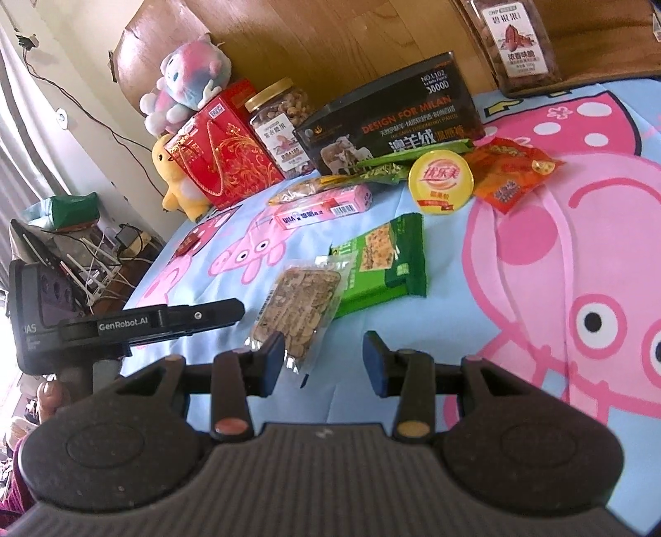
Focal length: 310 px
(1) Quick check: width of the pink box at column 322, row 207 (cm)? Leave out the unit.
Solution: 2.8
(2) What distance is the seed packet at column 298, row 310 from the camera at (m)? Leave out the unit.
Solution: 0.199
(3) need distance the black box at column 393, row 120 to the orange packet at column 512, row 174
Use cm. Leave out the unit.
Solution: 14.8
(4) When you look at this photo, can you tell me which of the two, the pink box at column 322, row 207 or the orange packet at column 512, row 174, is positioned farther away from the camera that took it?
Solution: pink box
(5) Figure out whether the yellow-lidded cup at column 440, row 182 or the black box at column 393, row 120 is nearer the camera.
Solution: yellow-lidded cup
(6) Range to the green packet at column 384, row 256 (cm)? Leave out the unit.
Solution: 18.9
